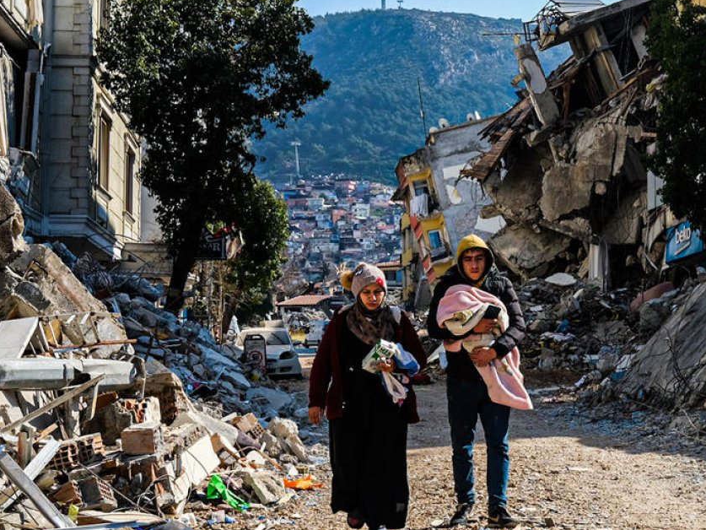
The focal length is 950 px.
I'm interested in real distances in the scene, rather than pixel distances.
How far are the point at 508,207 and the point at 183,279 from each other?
15.0m

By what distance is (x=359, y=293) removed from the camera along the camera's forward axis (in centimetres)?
584

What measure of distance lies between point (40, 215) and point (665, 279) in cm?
1586

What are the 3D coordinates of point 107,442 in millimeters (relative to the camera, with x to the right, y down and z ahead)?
(-1883, 1366, 7386)

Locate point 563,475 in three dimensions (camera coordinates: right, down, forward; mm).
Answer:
(1686, 1691, 7497)

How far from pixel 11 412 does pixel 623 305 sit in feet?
61.1

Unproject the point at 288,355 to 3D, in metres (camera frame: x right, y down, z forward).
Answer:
(-1.78, 2.50, 26.18)

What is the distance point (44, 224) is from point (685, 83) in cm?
1252

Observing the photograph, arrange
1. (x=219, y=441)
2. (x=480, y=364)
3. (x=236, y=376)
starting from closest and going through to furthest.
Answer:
(x=480, y=364)
(x=219, y=441)
(x=236, y=376)

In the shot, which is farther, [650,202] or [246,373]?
[650,202]

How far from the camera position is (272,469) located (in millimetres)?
8859

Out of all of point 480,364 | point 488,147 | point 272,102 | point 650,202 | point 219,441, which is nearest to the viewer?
point 480,364

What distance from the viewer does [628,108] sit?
84.5ft

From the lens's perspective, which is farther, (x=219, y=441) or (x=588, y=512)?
(x=219, y=441)

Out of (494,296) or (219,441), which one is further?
(219,441)

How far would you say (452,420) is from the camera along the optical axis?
5760 millimetres

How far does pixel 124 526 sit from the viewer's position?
5805mm

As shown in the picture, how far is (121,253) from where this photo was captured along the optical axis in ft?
76.6

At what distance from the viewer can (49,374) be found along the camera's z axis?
7.04 meters

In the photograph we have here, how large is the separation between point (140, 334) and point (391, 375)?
8575mm

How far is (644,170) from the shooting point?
1056 inches

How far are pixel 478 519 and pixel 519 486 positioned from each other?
50.3 inches

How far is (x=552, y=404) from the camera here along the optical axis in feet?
50.1
